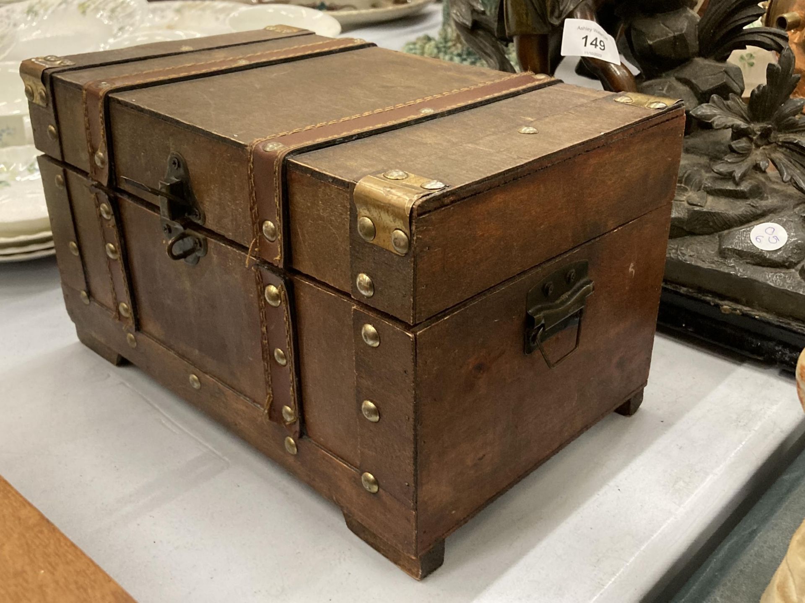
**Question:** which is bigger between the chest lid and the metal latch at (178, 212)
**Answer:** chest lid

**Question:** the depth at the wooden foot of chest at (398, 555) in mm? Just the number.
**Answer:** 764

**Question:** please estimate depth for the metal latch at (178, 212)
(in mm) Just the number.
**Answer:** 790

